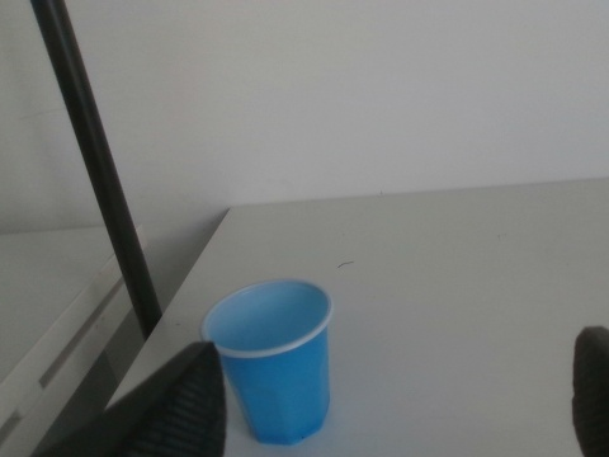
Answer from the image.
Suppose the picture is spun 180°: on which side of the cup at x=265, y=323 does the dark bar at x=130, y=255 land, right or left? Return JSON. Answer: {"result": "right"}
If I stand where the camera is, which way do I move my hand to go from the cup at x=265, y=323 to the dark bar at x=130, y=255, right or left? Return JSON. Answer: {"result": "left"}
